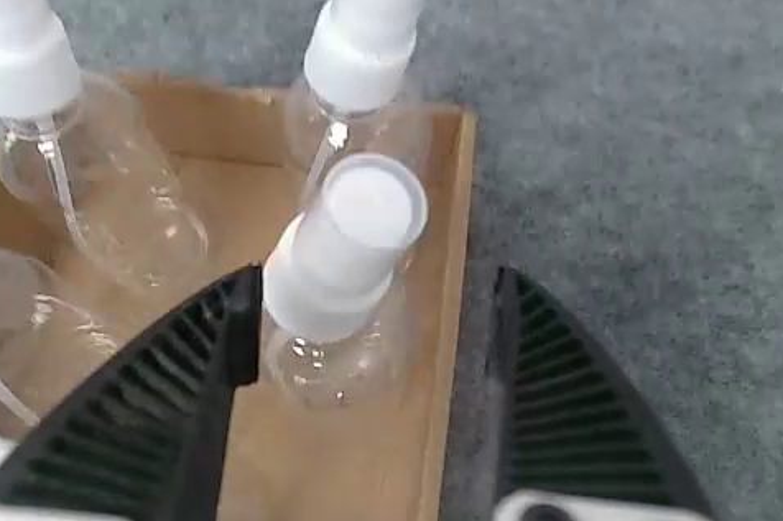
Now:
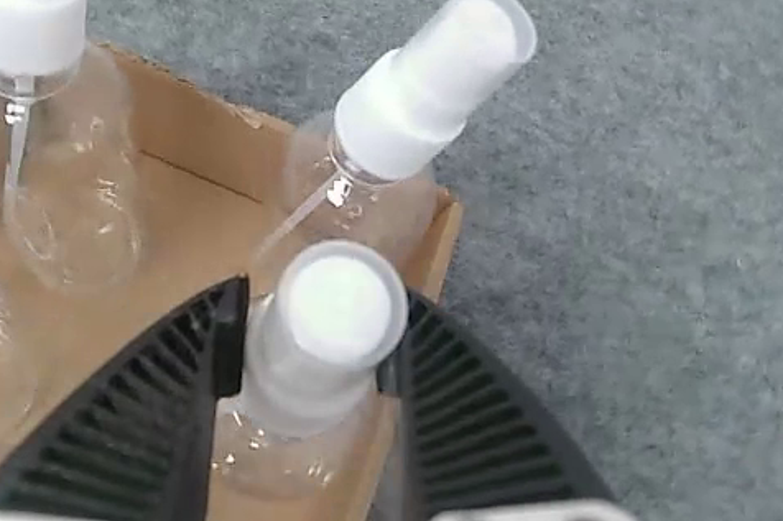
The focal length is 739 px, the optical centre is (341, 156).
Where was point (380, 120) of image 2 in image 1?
[339, 60]
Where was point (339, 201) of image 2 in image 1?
[340, 143]
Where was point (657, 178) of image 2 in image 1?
[679, 34]
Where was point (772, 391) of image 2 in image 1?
out of view
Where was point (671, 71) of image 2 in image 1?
out of view
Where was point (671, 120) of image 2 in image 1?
out of view
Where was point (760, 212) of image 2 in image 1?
out of view
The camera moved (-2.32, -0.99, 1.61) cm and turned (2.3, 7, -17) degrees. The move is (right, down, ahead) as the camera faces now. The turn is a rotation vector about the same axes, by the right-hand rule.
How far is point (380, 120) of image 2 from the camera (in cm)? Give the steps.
Match in image 1: (339, 60)
Lens distortion: small
Without the rotation = (339, 60) rotated by (-2.3, -7, 17) degrees = (274, 79)
Parallax in x = 274 − 380 = -106 px
Pixels from centre = 274 − 341 = -67 px
Depth = (focal length × move right − pixels from centre × move ahead) / parallax = (739 × (-2.32) − (-67) × 1.61) / (-106) = (-1714.48 − (-107.87)) / (-106) = -1606.61 / (-106) = 15.2 cm
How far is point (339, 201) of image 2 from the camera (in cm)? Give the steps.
Match in image 1: (340, 143)
Lens distortion: small
Without the rotation = (340, 143) rotated by (-2.3, -7, 17) degrees = (250, 159)
Parallax in x = 250 − 339 = -89 px
Pixels from centre = 250 − 341 = -91 px
Depth = (focal length × move right − pixels from centre × move ahead) / parallax = (739 × (-2.32) − (-91) × 1.61) / (-89) = (-1714.48 − (-146.51)) / (-89) = -1567.97 / (-89) = 17.6 cm
